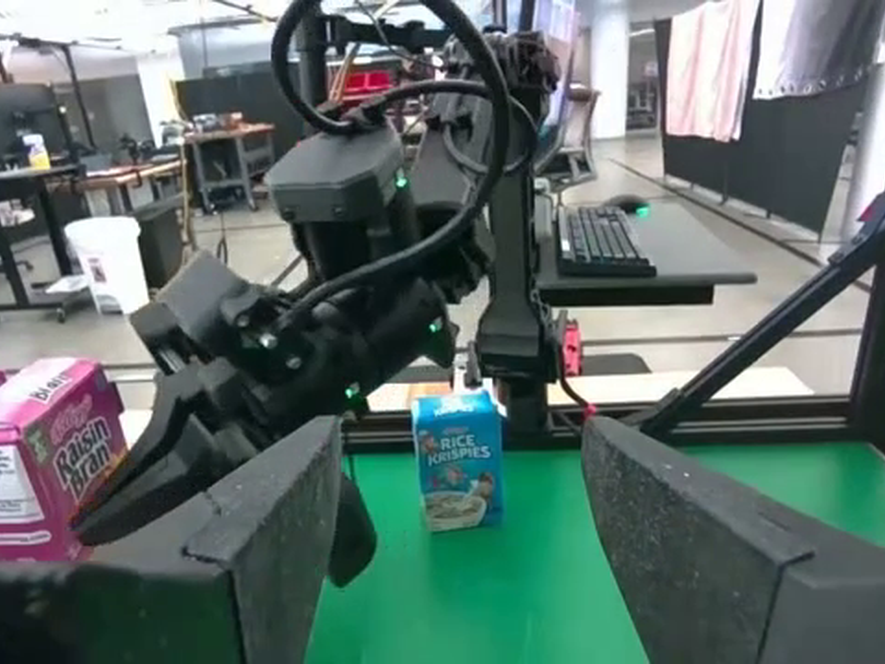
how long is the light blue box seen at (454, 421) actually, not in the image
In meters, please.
0.124 meters.

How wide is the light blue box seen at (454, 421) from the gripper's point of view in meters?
0.072 meters.

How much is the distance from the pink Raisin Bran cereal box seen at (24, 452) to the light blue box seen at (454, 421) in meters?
0.332 meters.

